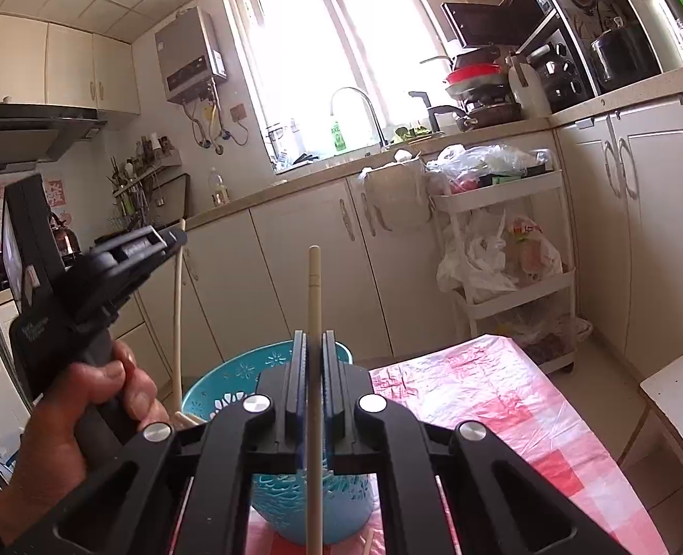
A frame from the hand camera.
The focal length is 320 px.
Can you measure pixel (576,204) to pixel (175,104), in inches? Return JSON.
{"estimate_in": 81.0}
Which sits closer to the camera, pixel (466,167) or pixel (329,261), in this frame? Return JSON.
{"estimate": "pixel (466,167)"}
i need the depth for pixel (74,373)
(in inches) Return JSON.
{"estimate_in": 4.5}
Work out which of pixel (377,417) and pixel (175,104) is closer to the camera. Return JSON.
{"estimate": "pixel (377,417)"}
how far between pixel (517,443) and pixel (377,417)
(in inches) Return JSON.
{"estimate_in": 10.7}
Which is nearest the camera out of pixel (576,204) and pixel (517,443)? Return JSON.
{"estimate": "pixel (517,443)"}
